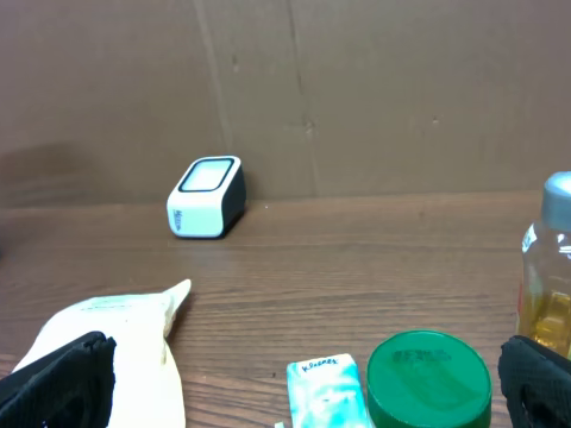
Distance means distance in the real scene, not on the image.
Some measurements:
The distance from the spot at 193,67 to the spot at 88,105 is 22.8 cm.
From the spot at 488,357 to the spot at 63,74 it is 77.2 cm.
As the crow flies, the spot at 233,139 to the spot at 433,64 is 33.2 cm.
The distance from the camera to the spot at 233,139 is 65.6 cm.
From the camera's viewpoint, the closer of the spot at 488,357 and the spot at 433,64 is the spot at 488,357.
